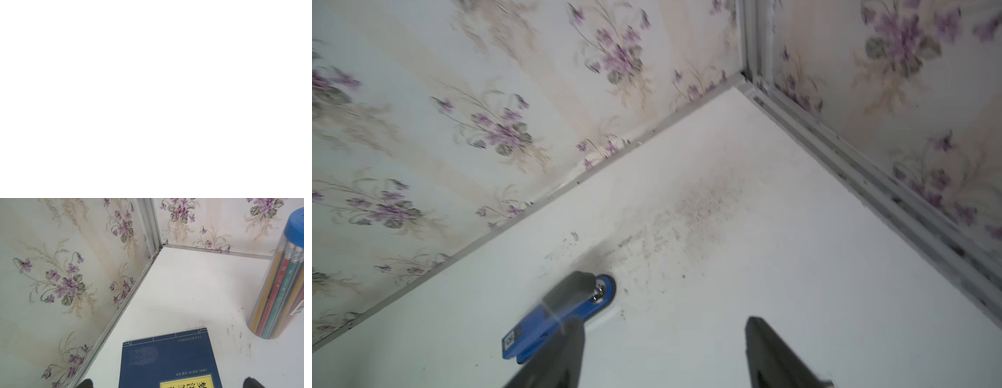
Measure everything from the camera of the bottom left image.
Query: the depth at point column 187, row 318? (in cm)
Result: around 33.6 cm
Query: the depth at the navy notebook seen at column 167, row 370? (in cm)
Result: around 27.0 cm
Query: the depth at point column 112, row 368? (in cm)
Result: around 31.2 cm
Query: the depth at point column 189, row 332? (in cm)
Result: around 30.7 cm
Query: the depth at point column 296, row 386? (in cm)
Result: around 20.5 cm
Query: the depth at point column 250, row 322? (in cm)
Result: around 27.3 cm
